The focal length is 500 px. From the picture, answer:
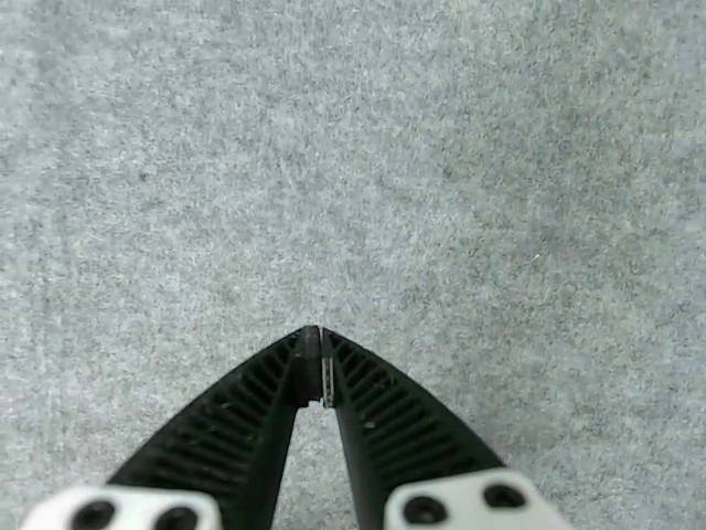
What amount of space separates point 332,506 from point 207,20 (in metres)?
0.26

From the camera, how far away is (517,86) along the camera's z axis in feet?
0.84

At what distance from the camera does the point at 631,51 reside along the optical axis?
259 millimetres

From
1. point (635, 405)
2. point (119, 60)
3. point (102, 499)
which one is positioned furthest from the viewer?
point (635, 405)

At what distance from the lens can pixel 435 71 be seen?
25.3 centimetres

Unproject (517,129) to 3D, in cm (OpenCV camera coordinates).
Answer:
(9.1, -6.7, 26.0)

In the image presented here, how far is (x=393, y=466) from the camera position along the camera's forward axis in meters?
0.08

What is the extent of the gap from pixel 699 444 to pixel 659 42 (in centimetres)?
22.6

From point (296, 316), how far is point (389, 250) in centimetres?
6.1

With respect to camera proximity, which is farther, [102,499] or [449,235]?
[449,235]

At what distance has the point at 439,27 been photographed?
25.1 centimetres

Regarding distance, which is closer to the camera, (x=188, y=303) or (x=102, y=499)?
(x=102, y=499)

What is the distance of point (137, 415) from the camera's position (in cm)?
26.7

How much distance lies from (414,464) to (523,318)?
0.21 metres

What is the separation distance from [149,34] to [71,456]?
0.721ft

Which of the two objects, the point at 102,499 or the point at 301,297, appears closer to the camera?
the point at 102,499

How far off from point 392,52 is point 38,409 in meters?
0.26

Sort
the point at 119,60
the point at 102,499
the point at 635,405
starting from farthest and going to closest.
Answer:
the point at 635,405 > the point at 119,60 > the point at 102,499

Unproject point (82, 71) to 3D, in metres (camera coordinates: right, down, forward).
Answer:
(-0.124, -0.090, 0.241)

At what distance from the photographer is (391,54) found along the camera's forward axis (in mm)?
251

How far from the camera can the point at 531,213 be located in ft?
0.87

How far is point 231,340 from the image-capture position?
0.868 ft

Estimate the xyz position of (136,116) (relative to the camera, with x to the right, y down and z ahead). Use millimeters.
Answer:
(-100, -69, 246)
